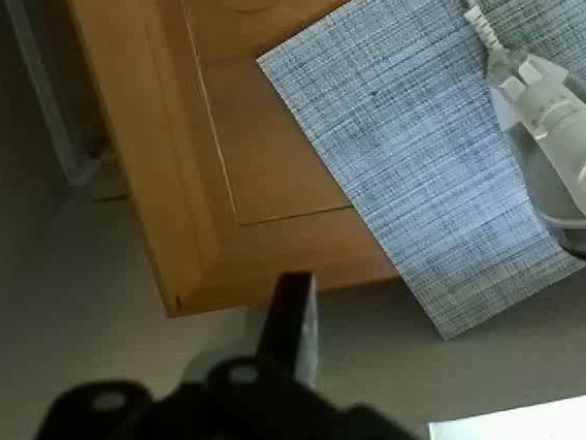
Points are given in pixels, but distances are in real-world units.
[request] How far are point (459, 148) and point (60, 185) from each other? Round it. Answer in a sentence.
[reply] Point (60, 185) lies at a distance from point (459, 148) of about 33 inches.
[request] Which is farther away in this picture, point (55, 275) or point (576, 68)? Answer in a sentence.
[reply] Between point (576, 68) and point (55, 275), the one that lies farther from the camera is point (55, 275).
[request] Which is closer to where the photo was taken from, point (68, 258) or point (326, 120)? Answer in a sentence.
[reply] Between point (68, 258) and point (326, 120), the one that comes first in depth is point (326, 120).
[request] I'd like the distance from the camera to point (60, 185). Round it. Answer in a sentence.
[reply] Seen from the camera, point (60, 185) lies at a depth of 51 inches.
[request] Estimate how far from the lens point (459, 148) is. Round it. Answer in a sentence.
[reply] The picture puts point (459, 148) at a depth of 25 inches.
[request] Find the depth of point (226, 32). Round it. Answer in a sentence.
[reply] Point (226, 32) is at a depth of 24 inches.
